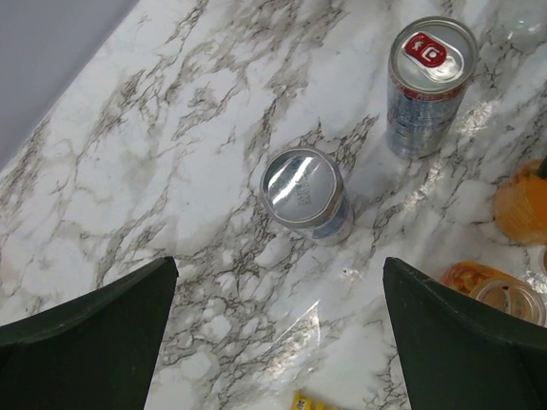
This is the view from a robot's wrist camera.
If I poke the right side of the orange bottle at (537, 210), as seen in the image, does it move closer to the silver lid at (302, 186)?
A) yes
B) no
A)
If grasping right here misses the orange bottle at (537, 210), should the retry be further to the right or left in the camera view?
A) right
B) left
A)
